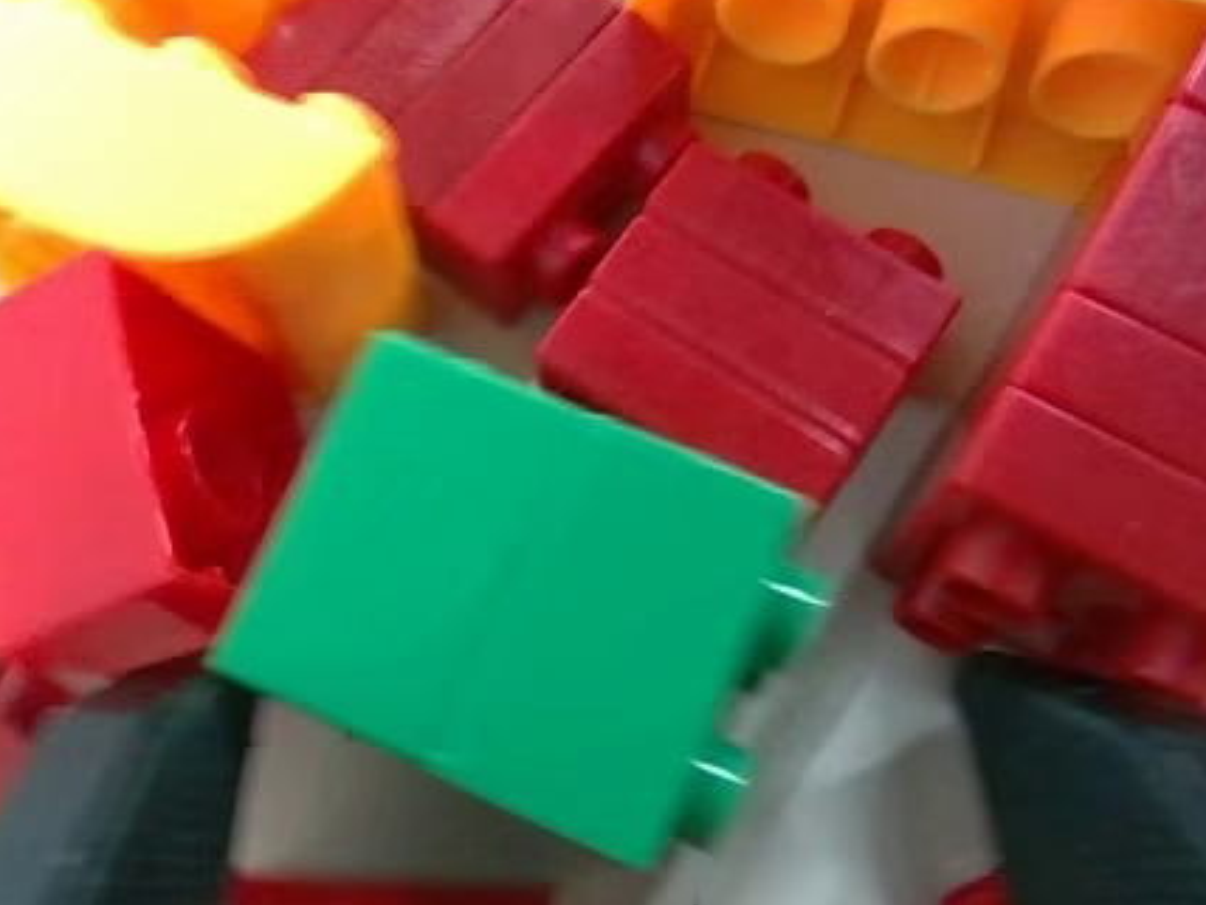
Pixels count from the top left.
Estimate the green block seen at (511, 585)'s real width, not how big it looks in the image.
A) 37 mm
B) 141 mm
C) 72 mm
D) 19 mm
A)
Compute the depth of the green block seen at (511, 585) in camera coordinates.
A) 84 mm
B) 50 mm
C) 30 mm
D) 18 mm
A)
